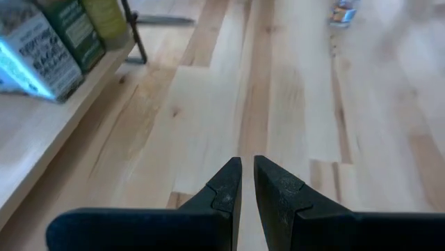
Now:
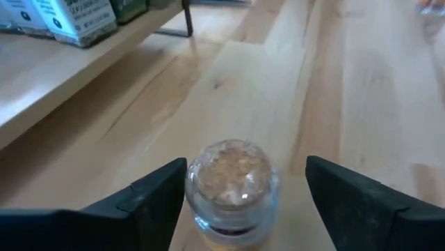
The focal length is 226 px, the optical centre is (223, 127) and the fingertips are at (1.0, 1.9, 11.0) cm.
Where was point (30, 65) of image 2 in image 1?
[17, 126]
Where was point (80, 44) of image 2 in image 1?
[56, 101]
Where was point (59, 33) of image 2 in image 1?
[35, 95]
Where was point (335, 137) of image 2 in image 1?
[263, 147]
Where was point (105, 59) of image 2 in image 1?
[81, 110]
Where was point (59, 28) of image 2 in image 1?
[35, 91]
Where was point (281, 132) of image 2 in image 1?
[226, 150]
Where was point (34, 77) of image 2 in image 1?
[26, 139]
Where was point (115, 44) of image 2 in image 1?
[86, 95]
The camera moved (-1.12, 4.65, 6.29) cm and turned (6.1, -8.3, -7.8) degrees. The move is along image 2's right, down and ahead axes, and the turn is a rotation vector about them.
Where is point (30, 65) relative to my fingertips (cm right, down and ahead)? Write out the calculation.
Same point in image 1: (17, 126)
Lens distortion: small
With the camera's turn undone = (17, 126) rotated by (-6.1, 8.3, 7.8) degrees = (71, 126)
Disparity in y = 126 - 65 = 61 px
Pixels from centre = 126 - 127 = -1 px
Depth = (focal length * move down - pixels from centre * move ahead) / disparity = (226 * 4.65 - (-1) * 6.29) / 61 = (1050.9 - (-6.29)) / 61 = 1057.19 / 61 = 17.3 cm
Right of the camera: about -15.0 cm
Down from the camera: about -4.9 cm
Offset = (right, down, depth) - fingertips = (-15.0, -4.9, 17.3) - (1.0, 1.9, 11.0) = (-16.0, -6.8, 6.3) cm
Would closing now pinch that exact spot? no
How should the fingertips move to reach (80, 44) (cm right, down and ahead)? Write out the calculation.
Same point in image 1: (56, 101)
Lens distortion: small
With the camera's turn undone = (56, 101) rotated by (-6.1, 8.3, 7.8) degrees = (106, 108)
Disparity in y = 108 - 44 = 64 px
Pixels from centre = 108 - 127 = -19 px
Depth = (focal length * move down - pixels from centre * move ahead) / disparity = (226 * 4.65 - (-19) * 6.29) / 64 = (1050.9 - (-119.51)) / 64 = 1170.41 / 64 = 18.3 cm
Right of the camera: about -11.8 cm
Down from the camera: about -6.8 cm
Offset = (right, down, depth) - fingertips = (-11.8, -6.8, 18.3) - (1.0, 1.9, 11.0) = (-12.8, -8.7, 7.3) cm
Would closing now pinch that exact spot? no
